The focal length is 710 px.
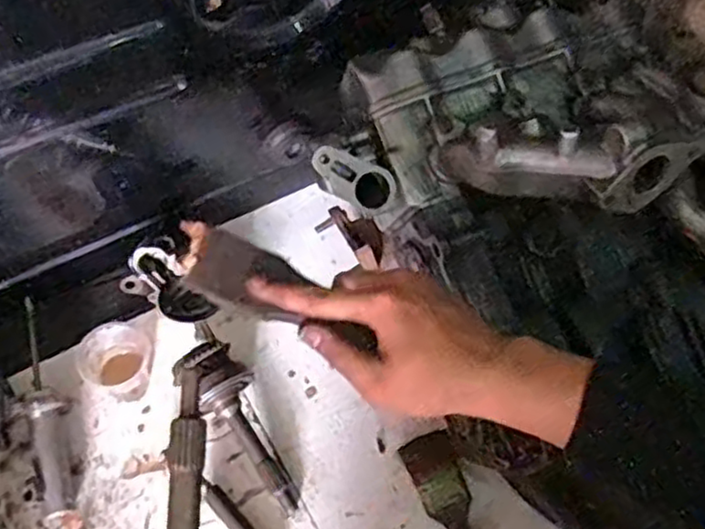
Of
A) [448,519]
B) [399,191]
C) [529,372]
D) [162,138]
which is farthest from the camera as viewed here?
[162,138]

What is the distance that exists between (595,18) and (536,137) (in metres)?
0.192

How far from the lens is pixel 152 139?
0.832m

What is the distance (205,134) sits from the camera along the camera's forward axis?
834mm

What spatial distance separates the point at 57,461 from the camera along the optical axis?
73.6 cm

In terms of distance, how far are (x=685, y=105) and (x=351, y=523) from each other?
496mm

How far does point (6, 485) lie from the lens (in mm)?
744

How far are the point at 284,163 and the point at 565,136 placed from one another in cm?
39.9

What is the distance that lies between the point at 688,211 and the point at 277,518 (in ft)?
1.585

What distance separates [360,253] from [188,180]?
0.231 meters

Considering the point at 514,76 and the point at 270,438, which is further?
the point at 270,438

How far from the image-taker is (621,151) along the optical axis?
0.521m

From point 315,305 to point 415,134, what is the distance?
0.238 metres

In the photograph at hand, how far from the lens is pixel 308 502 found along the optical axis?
0.731 metres

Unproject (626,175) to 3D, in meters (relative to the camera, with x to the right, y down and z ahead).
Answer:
(0.202, -0.066, 0.521)

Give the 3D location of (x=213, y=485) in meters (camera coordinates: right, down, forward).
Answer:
(-0.139, 0.221, 0.723)

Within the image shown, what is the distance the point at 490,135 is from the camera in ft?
1.793

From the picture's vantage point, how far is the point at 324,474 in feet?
2.449

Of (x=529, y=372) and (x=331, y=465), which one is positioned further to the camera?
(x=331, y=465)

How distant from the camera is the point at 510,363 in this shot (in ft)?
1.407

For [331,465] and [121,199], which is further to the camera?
[121,199]

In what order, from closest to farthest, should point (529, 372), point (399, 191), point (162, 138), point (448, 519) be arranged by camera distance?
1. point (529, 372)
2. point (399, 191)
3. point (448, 519)
4. point (162, 138)

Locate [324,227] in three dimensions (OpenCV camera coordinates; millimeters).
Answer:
(-34, -46, 872)
